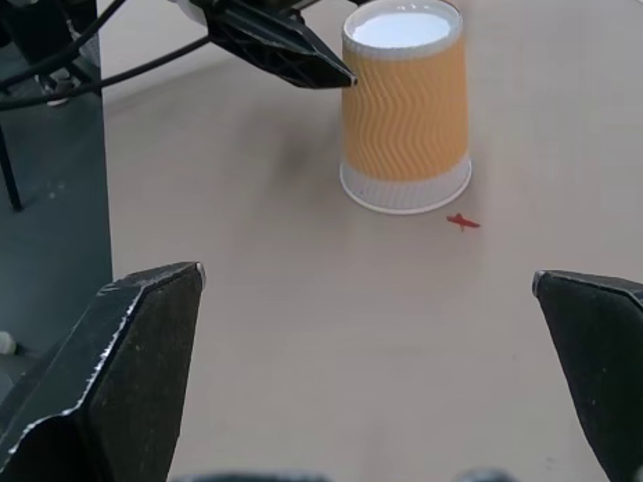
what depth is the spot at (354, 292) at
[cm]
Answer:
24.9 cm
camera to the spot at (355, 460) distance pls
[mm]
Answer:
197 mm
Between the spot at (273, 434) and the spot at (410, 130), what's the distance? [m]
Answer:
0.145 m
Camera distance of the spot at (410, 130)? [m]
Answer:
0.252 m
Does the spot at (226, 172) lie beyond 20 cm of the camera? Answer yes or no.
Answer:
yes
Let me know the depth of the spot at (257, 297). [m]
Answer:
0.254 m
